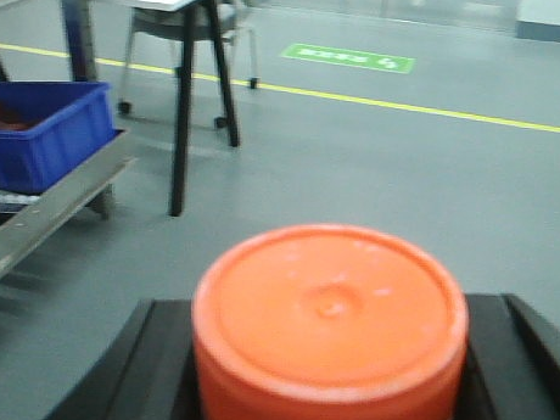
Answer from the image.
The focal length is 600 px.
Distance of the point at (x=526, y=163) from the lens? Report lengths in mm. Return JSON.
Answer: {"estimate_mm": 2421}
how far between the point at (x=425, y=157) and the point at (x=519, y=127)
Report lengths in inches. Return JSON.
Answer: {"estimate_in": 23.2}
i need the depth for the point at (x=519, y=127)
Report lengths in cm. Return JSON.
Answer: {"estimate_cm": 272.4}
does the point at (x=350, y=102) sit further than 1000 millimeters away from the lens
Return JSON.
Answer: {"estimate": true}
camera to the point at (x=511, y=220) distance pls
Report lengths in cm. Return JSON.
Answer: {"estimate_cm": 205.9}
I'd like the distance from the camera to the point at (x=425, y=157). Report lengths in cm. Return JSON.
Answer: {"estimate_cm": 246.7}
